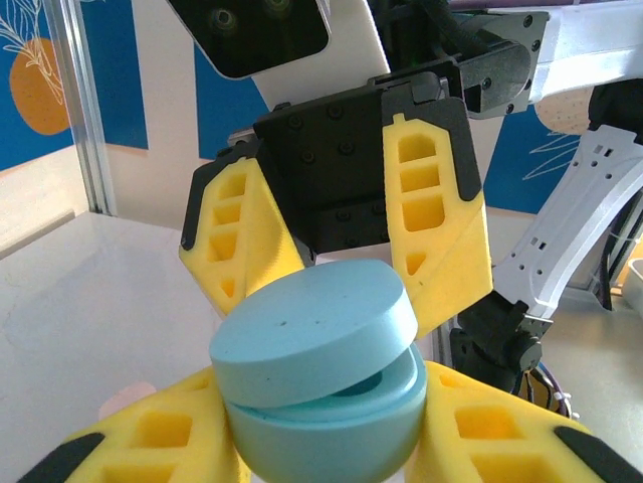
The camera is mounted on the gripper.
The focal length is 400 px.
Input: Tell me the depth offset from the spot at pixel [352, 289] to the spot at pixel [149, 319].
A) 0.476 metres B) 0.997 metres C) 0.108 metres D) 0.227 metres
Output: A
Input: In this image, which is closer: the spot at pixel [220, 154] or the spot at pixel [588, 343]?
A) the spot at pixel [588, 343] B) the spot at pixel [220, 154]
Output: B
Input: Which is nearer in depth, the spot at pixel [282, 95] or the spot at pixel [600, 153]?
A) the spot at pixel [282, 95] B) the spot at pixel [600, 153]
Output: A
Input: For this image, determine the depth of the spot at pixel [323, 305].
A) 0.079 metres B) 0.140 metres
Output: A
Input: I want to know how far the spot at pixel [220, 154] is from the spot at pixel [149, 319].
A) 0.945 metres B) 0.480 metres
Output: B
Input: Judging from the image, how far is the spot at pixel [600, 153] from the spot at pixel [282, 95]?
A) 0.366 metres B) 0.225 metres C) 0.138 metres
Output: A
